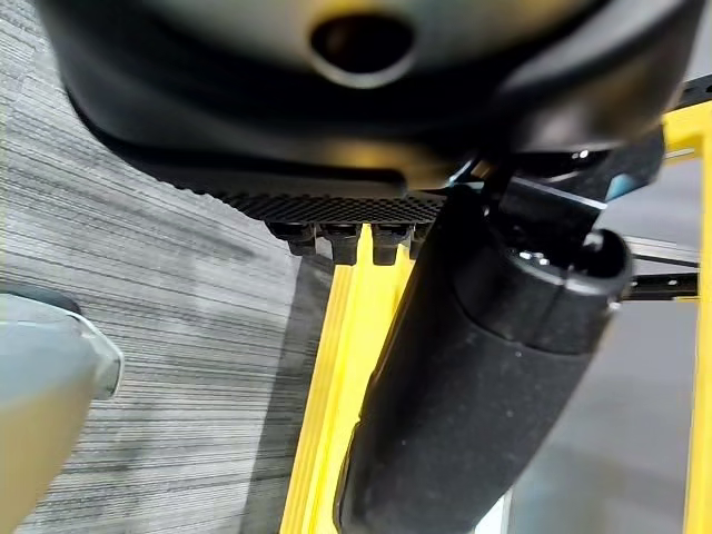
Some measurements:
Query: Point (65, 484) and point (337, 494): which is further from the camera?
Result: I think point (65, 484).
Query: Quick one: point (422, 154) or point (168, 444), which is farther out from the camera?
Result: That would be point (168, 444).
Query: How far is point (265, 466) from where the picture was taken?
Result: Approximately 57.9 cm.
Query: Compute the depth of point (332, 322) in camera coordinates.
Result: Somewhere near 48.2 cm.
Query: what is distance of point (35, 282) to the camera
Result: Approximately 41.1 cm.
